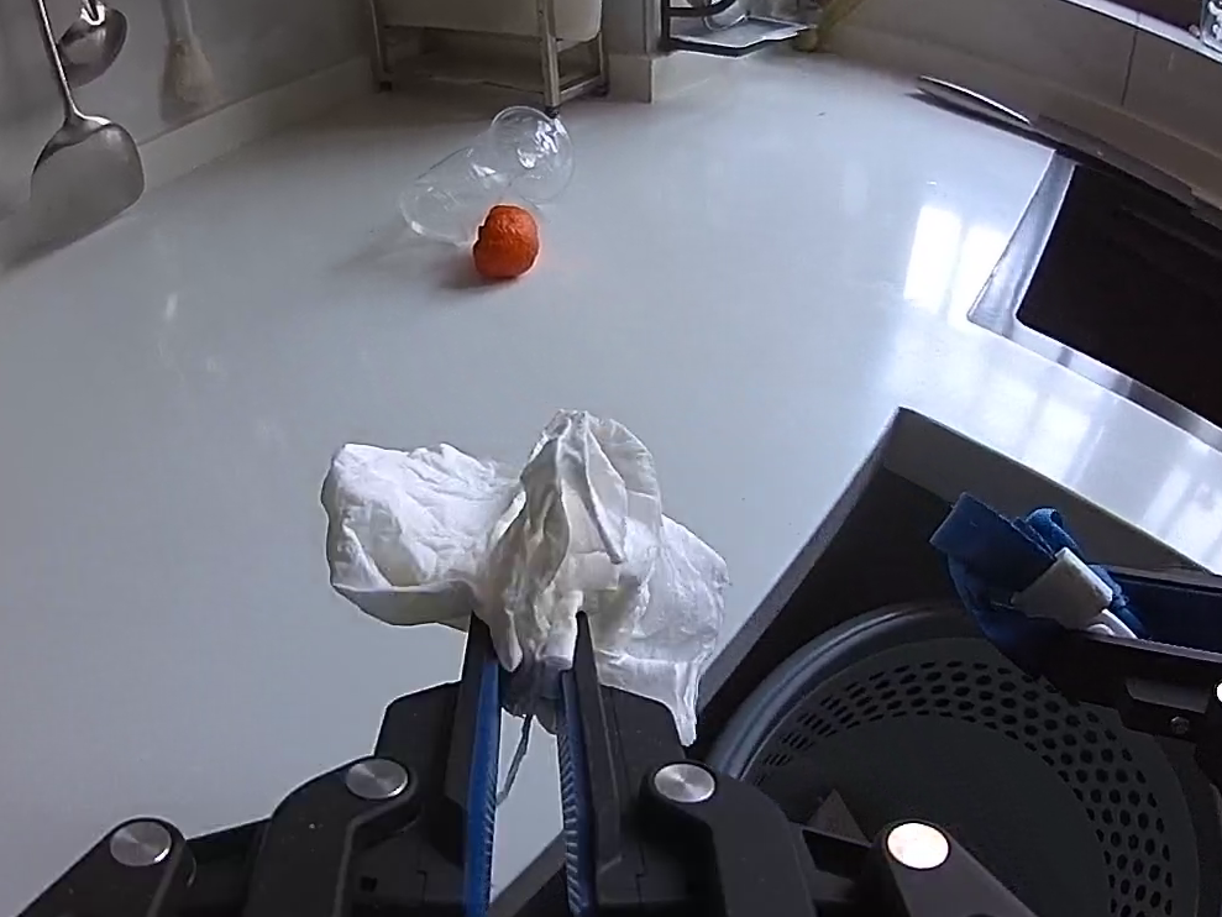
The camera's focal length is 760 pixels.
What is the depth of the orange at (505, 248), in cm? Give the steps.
Physical size: about 4.2 cm
Endpoints: (493, 280), (522, 207)
Apparent size = sqrt((522 - 493)^2 + (280 - 207)^2) = 79 px
Depth = focal length * physical size / apparent size = 760 * 4.2 / 79 = 40.4 cm
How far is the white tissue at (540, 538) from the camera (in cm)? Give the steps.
Physical size: about 7.4 cm
Endpoints: (336, 455), (722, 612)
Apparent size = sqrt((722 - 336)^2 + (612 - 455)^2) = 417 px
Depth = focal length * physical size / apparent size = 760 * 7.4 / 417 = 13.5 cm
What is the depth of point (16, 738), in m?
0.212
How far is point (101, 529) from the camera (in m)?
0.286
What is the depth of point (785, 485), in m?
0.279
